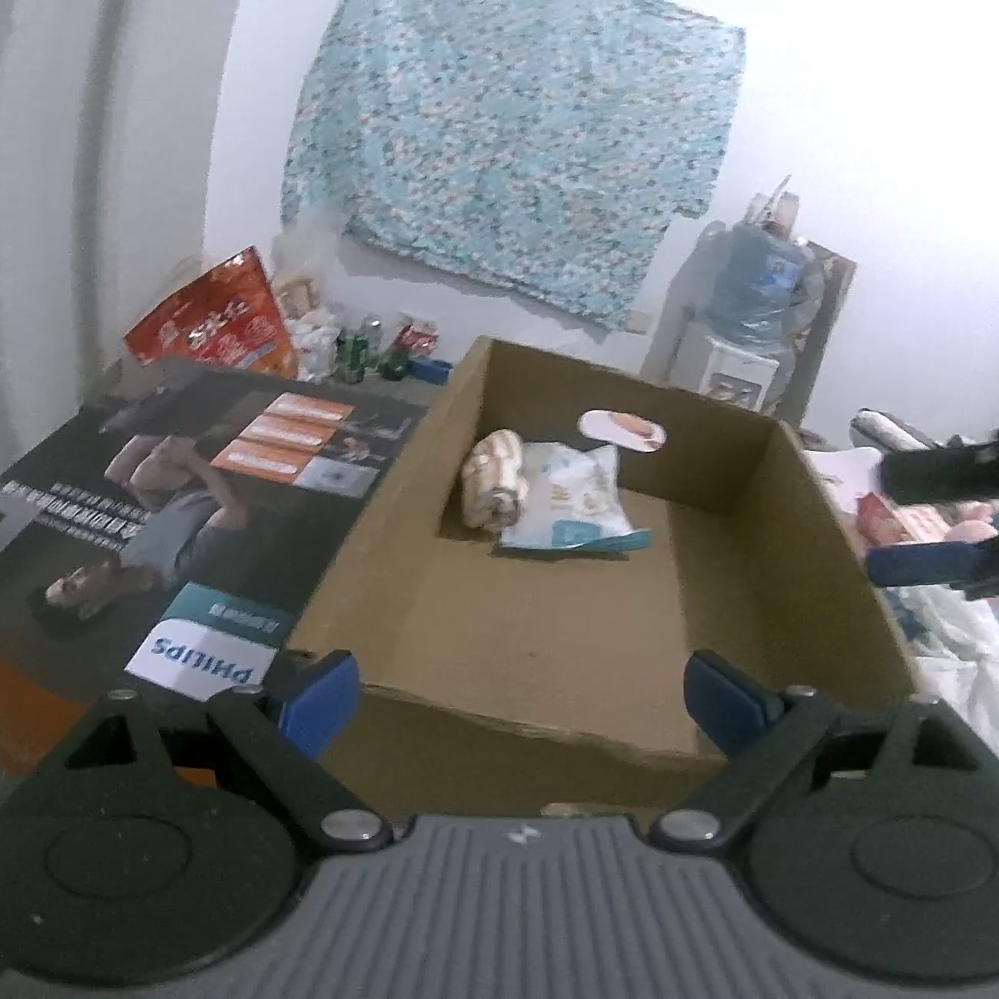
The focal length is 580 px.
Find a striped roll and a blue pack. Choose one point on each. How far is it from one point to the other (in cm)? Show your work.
Striped roll: pixel (494, 481), depth ~ 41.8 cm
Blue pack: pixel (575, 500), depth ~ 45.9 cm
Difference across the image ~ 6.3 cm
Depth difference = 45.9 - 41.8 = 4.1 cm
Total distance = sqrt(difference across the image**2 + depth difference**2) = sqrt(6.3**2 + 4.1**2) = 7.5 cm
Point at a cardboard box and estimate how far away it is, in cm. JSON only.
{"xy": [571, 615], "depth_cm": 39.0}
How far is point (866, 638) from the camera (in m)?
0.284
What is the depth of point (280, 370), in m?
1.404
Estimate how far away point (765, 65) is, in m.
1.293
